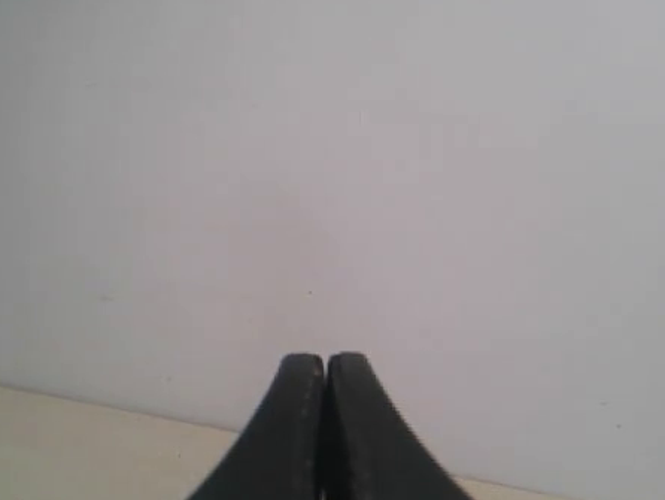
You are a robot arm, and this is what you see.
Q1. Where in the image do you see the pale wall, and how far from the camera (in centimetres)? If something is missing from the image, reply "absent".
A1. (369,99), 65 cm

